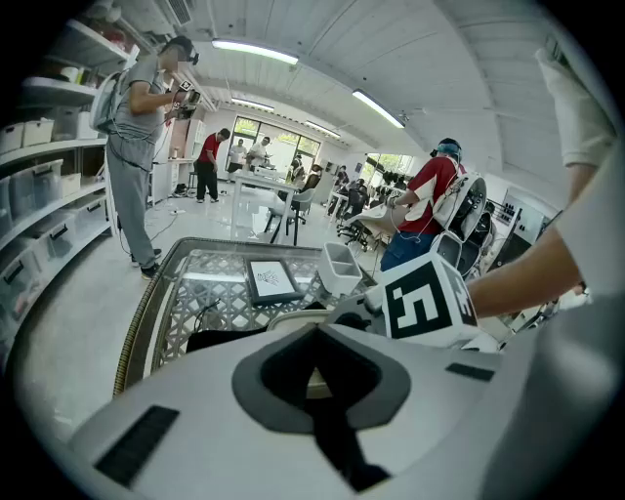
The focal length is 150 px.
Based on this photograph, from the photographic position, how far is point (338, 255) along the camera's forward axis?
45.8 cm

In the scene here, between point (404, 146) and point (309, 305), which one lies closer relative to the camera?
point (309, 305)

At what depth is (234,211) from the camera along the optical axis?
1243mm

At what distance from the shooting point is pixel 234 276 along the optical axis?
1.076 feet

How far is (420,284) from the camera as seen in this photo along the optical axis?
99mm

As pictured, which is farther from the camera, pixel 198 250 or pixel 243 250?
pixel 243 250

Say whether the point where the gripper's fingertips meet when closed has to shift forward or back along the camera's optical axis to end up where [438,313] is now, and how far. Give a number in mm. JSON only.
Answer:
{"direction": "back", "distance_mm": 34}

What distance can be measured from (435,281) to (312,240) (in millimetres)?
2326

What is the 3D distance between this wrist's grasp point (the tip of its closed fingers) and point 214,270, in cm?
31.9

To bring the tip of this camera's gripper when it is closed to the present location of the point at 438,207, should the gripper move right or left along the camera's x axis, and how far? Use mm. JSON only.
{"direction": "right", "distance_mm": 785}

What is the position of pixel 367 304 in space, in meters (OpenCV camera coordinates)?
(0.057, 0.055, 0.138)

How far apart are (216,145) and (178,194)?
1.271m

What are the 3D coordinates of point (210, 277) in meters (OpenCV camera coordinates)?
(-0.230, 0.064, 0.297)

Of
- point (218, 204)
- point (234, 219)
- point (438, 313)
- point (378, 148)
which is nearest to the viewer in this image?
point (438, 313)

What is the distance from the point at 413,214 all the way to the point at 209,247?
1113mm

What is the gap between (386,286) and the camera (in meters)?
0.129

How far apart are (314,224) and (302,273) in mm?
2936

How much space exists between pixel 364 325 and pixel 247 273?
266 millimetres

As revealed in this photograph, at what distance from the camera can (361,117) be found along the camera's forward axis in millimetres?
2709

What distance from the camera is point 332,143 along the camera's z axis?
4.453 metres

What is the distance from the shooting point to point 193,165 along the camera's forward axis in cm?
287.6

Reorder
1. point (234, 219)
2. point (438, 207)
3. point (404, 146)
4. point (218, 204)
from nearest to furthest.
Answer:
point (438, 207) → point (234, 219) → point (218, 204) → point (404, 146)

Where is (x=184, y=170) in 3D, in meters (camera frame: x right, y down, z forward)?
(-3.073, -1.937, 2.643)

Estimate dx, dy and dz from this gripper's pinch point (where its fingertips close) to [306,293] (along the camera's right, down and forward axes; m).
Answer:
(-0.020, 0.056, 0.252)

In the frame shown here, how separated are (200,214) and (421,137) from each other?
15.381 ft

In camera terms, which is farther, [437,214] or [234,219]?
[234,219]

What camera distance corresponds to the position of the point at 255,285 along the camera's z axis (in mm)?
298
